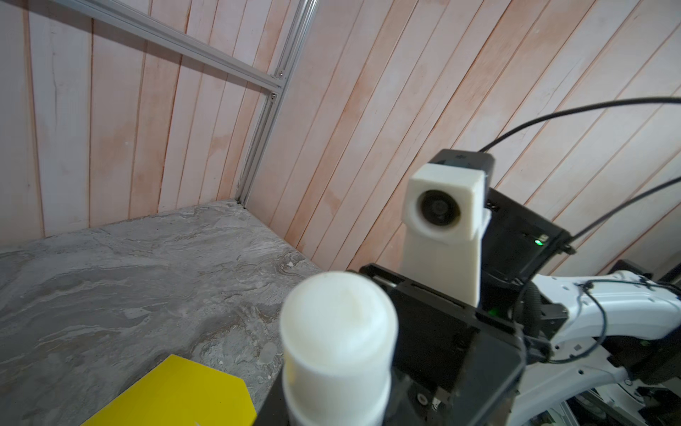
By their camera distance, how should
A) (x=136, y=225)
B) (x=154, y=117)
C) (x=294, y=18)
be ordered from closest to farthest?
(x=154, y=117)
(x=136, y=225)
(x=294, y=18)

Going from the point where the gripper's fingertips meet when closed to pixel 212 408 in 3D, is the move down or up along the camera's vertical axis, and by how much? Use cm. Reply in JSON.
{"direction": "down", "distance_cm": 20.6}

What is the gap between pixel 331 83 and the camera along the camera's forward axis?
0.691 m

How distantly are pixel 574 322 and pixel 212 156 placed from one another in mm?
788

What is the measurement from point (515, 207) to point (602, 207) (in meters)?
0.591

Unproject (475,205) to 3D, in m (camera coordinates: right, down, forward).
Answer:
(0.066, -0.006, 0.111)

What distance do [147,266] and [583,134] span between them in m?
0.958

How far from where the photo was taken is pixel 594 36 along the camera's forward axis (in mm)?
487

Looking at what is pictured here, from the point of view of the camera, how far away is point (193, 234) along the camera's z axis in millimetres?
603

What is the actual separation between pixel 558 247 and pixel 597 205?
55.4cm

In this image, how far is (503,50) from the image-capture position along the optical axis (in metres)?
0.543

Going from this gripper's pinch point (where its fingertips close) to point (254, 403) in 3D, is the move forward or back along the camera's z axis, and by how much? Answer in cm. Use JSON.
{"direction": "back", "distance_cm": 2.8}

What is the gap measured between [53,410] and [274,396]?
0.408m

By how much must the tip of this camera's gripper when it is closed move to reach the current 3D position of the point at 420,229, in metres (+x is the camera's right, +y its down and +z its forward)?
(0.050, -0.046, 0.039)

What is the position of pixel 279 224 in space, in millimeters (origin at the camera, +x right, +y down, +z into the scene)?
(-195, 18, 858)

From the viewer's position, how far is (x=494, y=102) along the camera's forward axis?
568 mm

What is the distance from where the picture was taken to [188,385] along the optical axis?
356mm

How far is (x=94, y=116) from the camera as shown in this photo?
1.371 ft

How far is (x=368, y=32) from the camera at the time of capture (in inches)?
24.84

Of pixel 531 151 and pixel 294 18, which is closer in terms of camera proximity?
pixel 531 151

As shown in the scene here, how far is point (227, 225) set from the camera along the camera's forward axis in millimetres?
694

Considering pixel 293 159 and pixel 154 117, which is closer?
pixel 154 117

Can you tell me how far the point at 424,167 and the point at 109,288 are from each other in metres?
0.538

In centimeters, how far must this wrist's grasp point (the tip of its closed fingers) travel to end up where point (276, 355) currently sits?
42.6

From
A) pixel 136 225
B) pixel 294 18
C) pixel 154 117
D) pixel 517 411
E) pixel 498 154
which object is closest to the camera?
pixel 517 411

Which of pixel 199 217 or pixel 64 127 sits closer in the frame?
pixel 64 127

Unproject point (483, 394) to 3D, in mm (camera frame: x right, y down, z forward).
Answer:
(61, 66, 96)
